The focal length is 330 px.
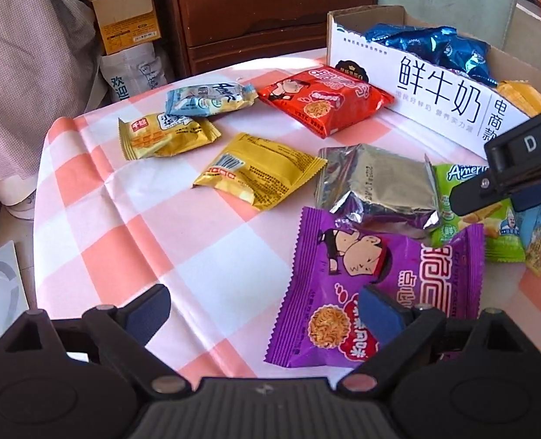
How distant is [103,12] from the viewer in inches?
19.51

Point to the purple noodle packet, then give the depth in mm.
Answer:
(359, 268), 163 mm

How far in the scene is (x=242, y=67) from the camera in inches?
14.90

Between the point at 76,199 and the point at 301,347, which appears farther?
the point at 76,199

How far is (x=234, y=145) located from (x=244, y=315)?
0.415ft

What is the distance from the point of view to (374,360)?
6.8 centimetres

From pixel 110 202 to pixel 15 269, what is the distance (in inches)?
21.13

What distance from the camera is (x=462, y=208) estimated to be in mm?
161

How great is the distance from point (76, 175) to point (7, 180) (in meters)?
0.500

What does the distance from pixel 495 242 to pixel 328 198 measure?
12.2cm

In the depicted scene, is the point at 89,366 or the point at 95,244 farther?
the point at 95,244

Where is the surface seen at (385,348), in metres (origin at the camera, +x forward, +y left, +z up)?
(0.073, -0.029, -0.032)

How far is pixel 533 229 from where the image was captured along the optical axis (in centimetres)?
18.6

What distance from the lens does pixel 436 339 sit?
3.19 inches

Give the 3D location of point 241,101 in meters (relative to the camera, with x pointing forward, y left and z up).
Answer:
(0.276, 0.025, 0.106)

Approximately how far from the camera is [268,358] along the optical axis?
156 mm

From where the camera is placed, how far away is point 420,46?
26.0cm

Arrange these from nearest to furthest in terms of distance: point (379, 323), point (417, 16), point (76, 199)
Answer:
point (379, 323) → point (76, 199) → point (417, 16)
